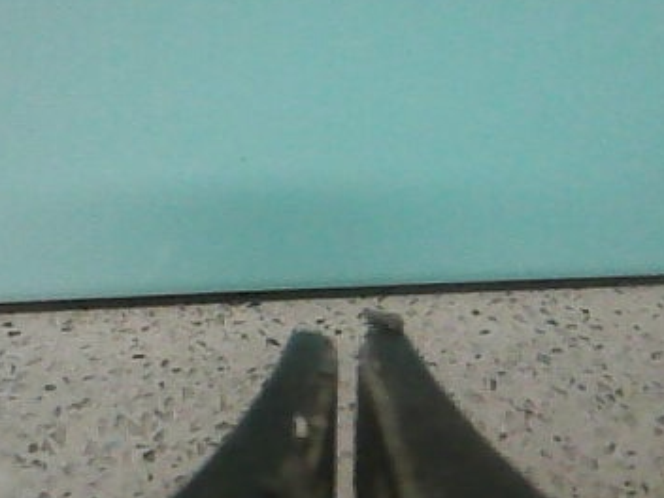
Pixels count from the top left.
depth check: pixel (361, 423) vs pixel (68, 453), which is farther
Use a full sentence.
=> Depth comparison of pixel (361, 423) and pixel (68, 453): the farther is pixel (68, 453).
depth check: pixel (442, 287) vs pixel (551, 100), which is farther
Use a full sentence.
=> Depth comparison of pixel (442, 287) and pixel (551, 100): the farther is pixel (442, 287).
Distance of pixel (610, 381) from the lens in inches? Use a full sentence.
=> Judging by eye, pixel (610, 381) is 7.5 inches from the camera.
Are the camera and pixel (44, 238) separated by more than 3.4 inches? (yes/no)
=> Yes
Find the depth of pixel (223, 134). (Unit: inches) Use a full sentence.
=> Pixel (223, 134) is at a depth of 6.6 inches.
Find the real distance, not the image one, between pixel (361, 423) and pixel (551, 100). (Unit: inches) Use a full sentence.
=> Between pixel (361, 423) and pixel (551, 100), the distance is 3.6 inches.
